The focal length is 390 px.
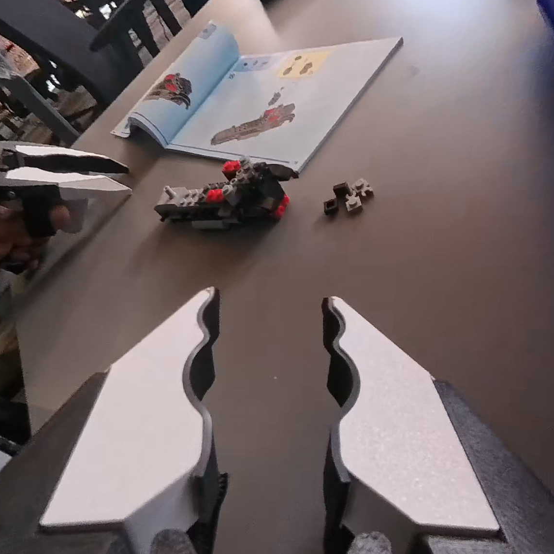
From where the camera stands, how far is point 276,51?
40.8cm

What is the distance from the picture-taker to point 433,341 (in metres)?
0.160

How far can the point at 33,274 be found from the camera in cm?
41.7

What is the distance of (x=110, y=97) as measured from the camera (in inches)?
50.26

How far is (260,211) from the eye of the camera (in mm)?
254

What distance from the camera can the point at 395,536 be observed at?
59 mm

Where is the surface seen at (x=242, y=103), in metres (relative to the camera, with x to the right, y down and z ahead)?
(-0.032, -0.151, 0.378)

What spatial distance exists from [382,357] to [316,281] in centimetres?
11.4

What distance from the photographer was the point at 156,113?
399 mm

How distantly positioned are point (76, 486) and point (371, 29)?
37.1 centimetres

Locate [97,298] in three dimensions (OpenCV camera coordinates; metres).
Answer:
(-0.148, 0.021, 0.320)

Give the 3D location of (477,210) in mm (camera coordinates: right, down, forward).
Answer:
(93, -29, 188)

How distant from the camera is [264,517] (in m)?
0.149

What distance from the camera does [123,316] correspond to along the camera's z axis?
28.6 centimetres
